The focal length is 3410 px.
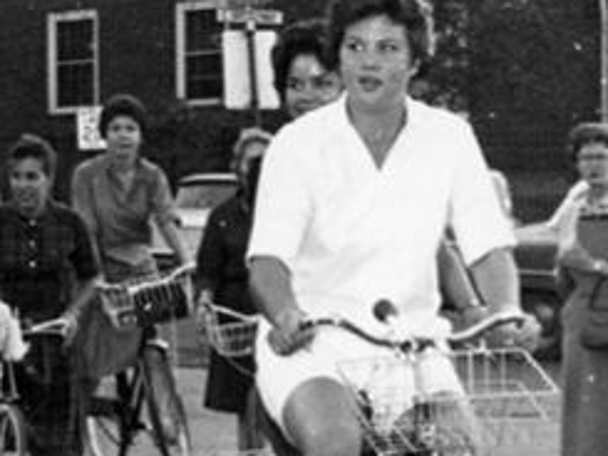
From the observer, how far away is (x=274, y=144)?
24.5ft

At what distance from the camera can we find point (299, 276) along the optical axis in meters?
7.45

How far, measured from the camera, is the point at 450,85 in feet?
147

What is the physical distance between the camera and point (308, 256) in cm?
746

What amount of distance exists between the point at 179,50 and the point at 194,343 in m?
25.1

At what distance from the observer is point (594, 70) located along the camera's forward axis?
52.4m

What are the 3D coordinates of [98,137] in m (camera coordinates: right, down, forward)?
(-1.05, -0.46, 17.65)

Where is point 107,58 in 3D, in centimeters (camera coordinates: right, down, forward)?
(-302, -263, 5326)

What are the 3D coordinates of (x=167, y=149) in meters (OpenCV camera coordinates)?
(-1.96, -1.12, 49.44)

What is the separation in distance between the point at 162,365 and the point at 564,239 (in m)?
2.01

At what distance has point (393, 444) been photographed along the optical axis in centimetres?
716

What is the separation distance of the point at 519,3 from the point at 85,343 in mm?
31797

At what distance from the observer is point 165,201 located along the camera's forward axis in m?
15.1

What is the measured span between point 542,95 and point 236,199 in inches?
1514

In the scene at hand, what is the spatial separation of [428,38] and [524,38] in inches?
1503

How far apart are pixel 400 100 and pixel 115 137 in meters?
7.49

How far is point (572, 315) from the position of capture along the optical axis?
13.8 metres

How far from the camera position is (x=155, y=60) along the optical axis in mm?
52421
